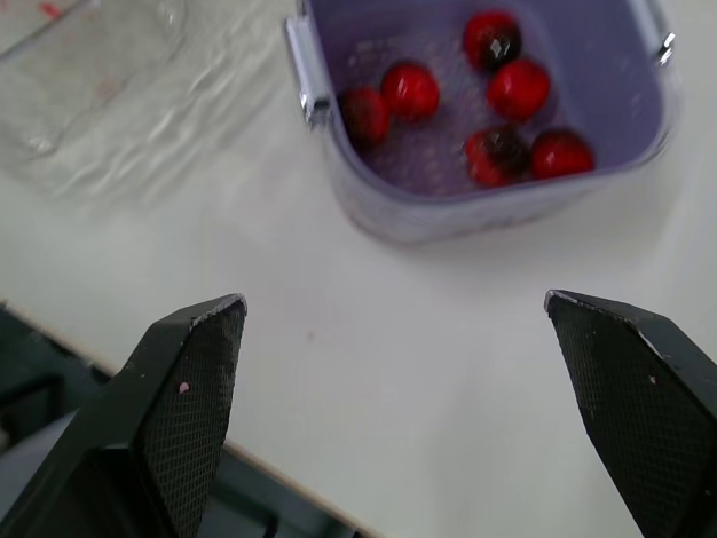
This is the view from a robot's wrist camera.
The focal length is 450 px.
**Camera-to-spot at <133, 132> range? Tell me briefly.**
25 centimetres from the camera.

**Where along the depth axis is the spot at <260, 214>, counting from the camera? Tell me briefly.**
Maybe 24 centimetres.

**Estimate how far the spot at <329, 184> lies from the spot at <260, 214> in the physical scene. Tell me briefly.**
4 centimetres

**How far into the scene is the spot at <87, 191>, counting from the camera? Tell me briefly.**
Depth: 24 centimetres.

